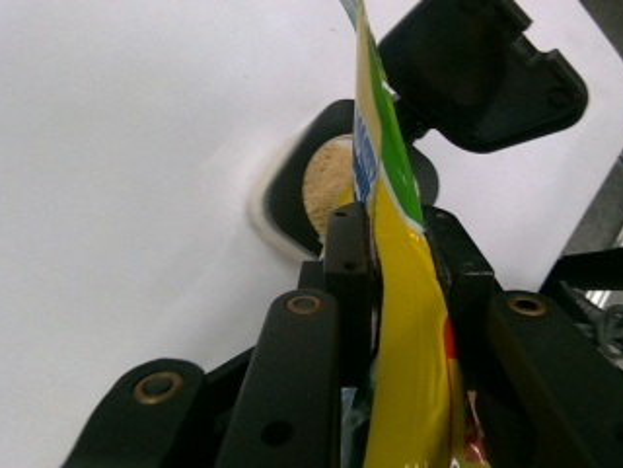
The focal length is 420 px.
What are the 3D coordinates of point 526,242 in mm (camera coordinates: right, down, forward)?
(175, 7, 328)

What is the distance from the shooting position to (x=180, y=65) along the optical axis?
256 mm

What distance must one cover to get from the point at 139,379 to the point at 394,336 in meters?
0.04

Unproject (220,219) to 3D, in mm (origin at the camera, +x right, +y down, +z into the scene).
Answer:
(-54, -9, 264)

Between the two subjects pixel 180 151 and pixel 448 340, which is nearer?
pixel 448 340

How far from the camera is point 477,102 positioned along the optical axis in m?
0.17

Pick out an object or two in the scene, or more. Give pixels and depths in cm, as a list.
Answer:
- bag (402,293): 8.2 cm
- small black container (324,184): 19.8 cm

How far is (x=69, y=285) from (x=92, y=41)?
0.14 metres

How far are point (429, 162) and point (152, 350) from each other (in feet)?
0.62

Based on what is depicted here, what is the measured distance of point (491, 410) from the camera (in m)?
0.07

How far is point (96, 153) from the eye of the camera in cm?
24.5

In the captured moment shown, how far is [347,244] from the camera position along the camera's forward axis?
93 millimetres

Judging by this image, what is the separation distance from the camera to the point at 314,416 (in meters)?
0.05

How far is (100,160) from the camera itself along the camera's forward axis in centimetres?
24.5

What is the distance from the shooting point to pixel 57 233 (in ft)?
0.79

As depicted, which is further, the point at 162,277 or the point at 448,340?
the point at 162,277

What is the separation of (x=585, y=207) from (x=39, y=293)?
0.40 m

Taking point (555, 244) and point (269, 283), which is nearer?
point (269, 283)
